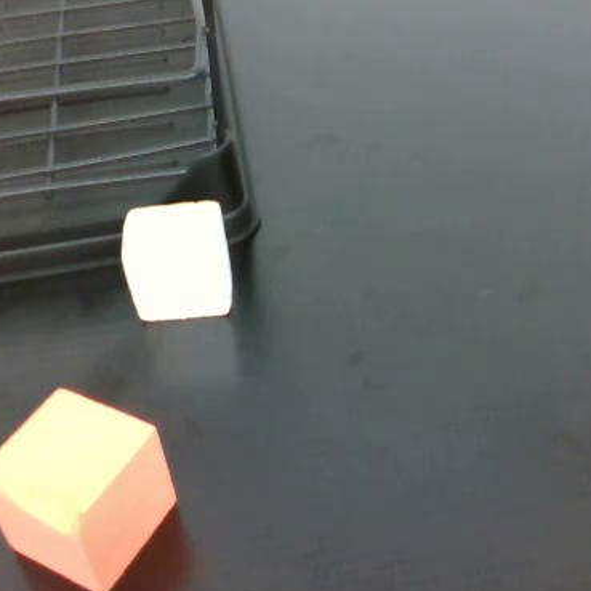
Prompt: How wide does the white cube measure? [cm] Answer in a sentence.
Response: I'd estimate 3.9 cm.

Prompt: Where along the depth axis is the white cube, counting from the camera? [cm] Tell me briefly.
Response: Roughly 37.5 cm.

